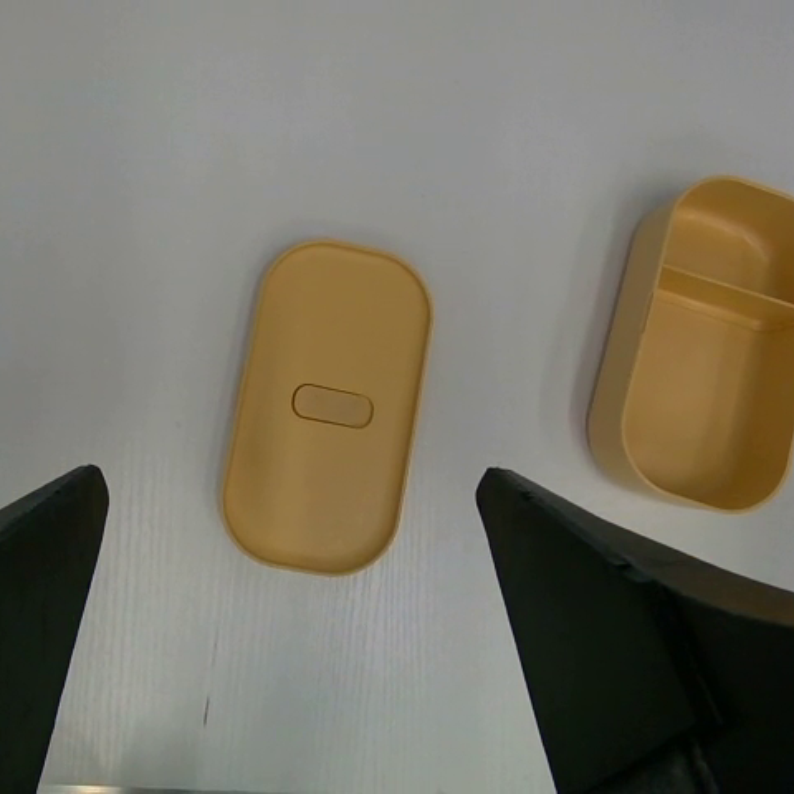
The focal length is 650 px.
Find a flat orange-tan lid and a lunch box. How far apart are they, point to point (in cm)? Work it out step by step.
Flat orange-tan lid: pixel (328, 406), depth ≈ 36.8 cm
Lunch box: pixel (717, 339), depth ≈ 39.7 cm
Gap in the image plane ≈ 24.6 cm
Depth gap = 39.7 - 36.8 = 2.9 cm
Total distance = √(gap in the image plane² + depth gap²) = √(24.6² + 2.9²) = 24.8 cm
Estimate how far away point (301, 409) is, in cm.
36.6
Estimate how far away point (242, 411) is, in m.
0.36
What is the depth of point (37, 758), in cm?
11.2
